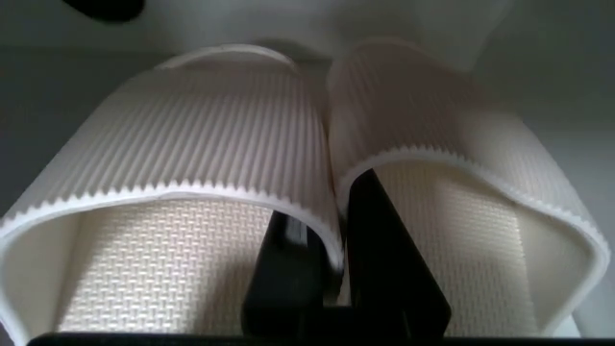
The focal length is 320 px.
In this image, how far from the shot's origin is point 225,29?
0.650 ft

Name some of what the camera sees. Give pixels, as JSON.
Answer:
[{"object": "slippers", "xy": [221, 153]}]

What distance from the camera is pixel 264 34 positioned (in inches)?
7.92
